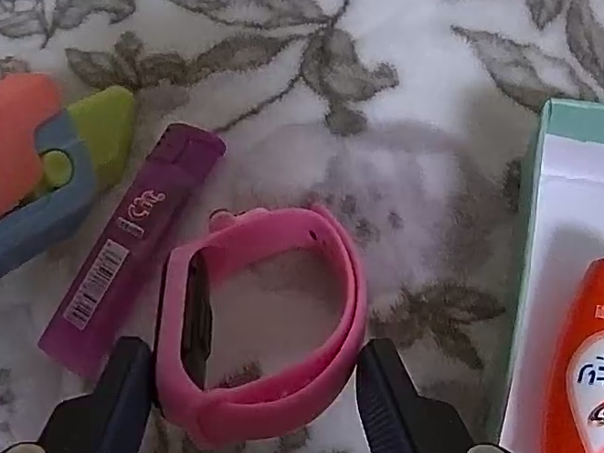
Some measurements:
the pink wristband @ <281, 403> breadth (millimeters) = 46
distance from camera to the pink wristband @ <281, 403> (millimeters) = 110
